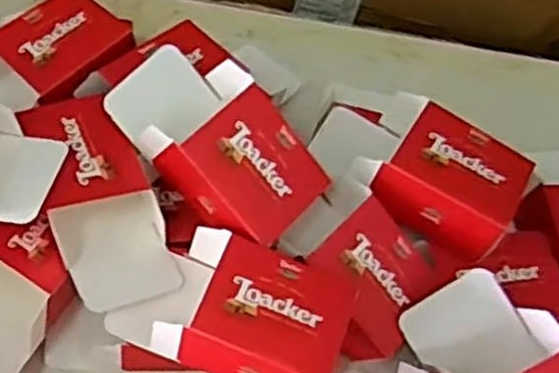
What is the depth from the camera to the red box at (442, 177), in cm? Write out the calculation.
Edge pixels: (381, 120), (521, 201)
Actual span parallel to the image plane ≈ 13.3 cm
Span in the image = √((521 - 381)² + (201 - 120)²) = 162 px
Focal length ≈ 760 px
Depth = focal length · actual span / span in the image = 760 · 13.3 / 162 = 62.4 cm
